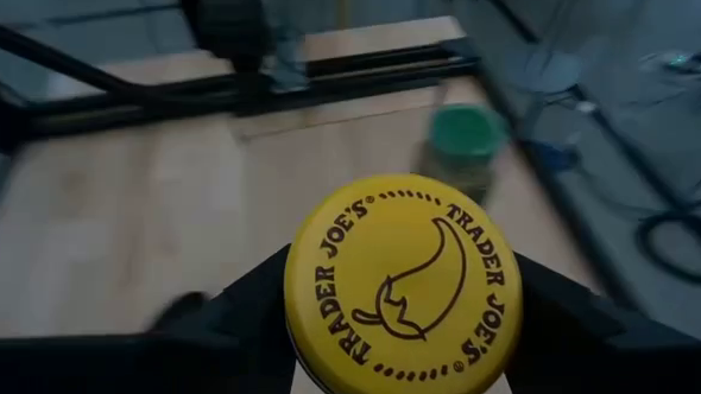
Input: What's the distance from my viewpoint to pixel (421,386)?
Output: 7.2 cm
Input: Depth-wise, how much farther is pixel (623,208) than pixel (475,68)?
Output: 72.0 cm
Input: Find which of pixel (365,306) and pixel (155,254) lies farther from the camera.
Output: Pixel (155,254)
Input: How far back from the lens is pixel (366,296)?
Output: 7.8 cm
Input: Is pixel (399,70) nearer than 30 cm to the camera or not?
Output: No
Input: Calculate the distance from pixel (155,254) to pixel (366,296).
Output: 47.2 cm
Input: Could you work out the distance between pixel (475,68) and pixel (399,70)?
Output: 12.6 cm
